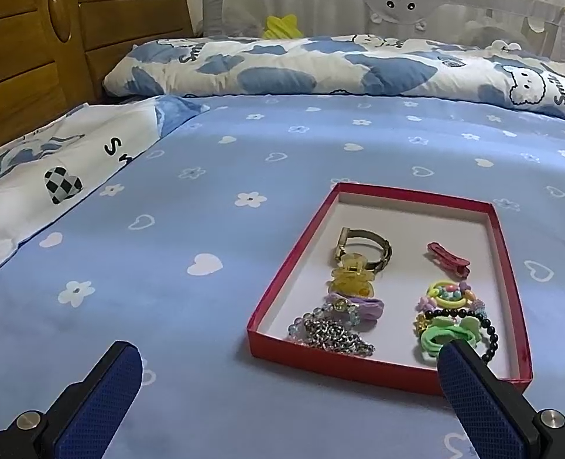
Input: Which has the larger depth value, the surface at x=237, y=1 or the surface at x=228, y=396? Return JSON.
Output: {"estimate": "surface at x=237, y=1"}
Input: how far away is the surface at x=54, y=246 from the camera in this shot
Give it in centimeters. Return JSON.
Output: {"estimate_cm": 41.5}
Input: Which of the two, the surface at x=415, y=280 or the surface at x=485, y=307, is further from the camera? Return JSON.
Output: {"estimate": "surface at x=415, y=280"}
